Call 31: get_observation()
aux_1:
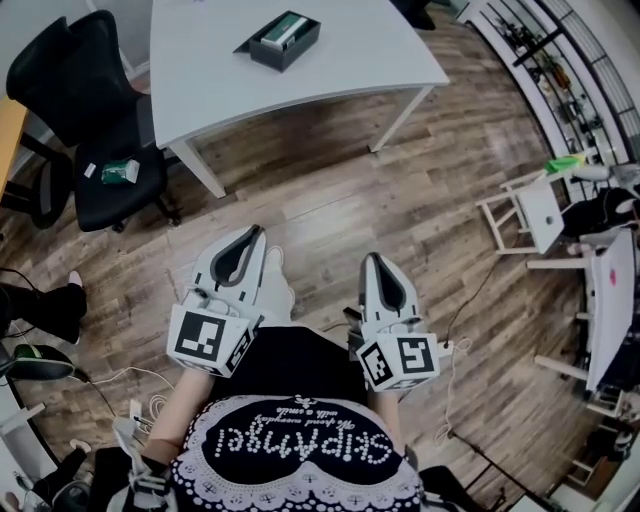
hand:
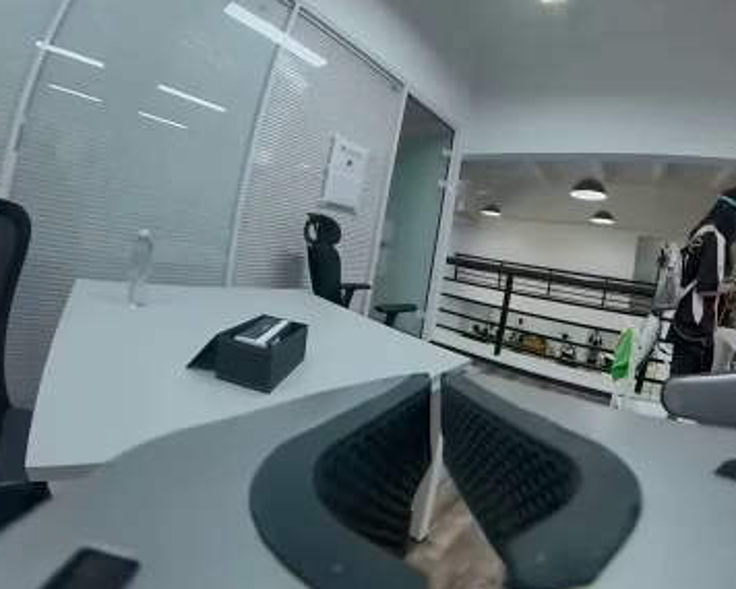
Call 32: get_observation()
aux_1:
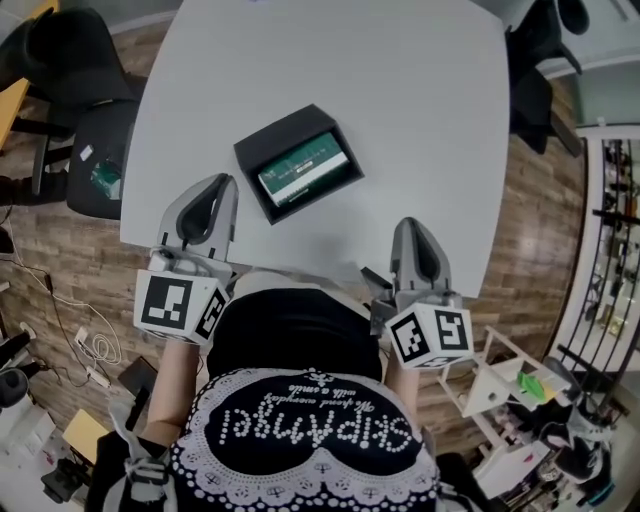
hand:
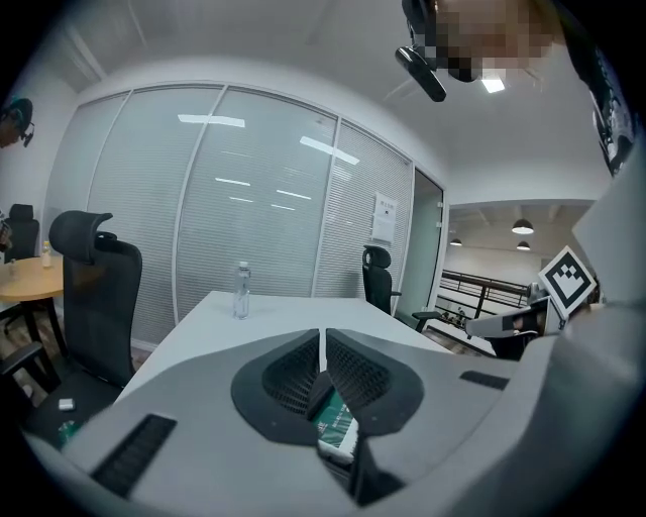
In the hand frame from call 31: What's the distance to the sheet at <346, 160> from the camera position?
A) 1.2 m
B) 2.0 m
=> B)
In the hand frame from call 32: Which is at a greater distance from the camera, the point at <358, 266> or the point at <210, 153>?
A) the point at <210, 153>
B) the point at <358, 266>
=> B)
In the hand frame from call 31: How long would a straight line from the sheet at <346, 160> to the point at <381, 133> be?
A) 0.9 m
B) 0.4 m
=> B)
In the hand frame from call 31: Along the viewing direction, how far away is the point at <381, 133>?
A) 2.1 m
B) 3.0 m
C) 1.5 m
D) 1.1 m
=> A)
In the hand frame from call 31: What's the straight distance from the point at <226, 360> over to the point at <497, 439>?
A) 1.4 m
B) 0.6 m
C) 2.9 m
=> B)
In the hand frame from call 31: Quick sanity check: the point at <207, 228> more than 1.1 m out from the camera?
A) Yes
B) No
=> A)
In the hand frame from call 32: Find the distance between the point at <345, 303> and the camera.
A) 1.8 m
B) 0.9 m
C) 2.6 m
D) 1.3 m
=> B)
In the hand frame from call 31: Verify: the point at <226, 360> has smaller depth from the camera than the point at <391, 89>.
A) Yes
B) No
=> A)
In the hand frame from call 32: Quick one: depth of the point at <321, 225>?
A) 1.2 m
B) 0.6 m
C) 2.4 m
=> A)
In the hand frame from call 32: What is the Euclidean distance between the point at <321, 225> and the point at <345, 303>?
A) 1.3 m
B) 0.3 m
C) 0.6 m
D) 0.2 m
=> C)
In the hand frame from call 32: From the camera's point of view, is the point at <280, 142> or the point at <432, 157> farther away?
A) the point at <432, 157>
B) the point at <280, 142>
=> A)
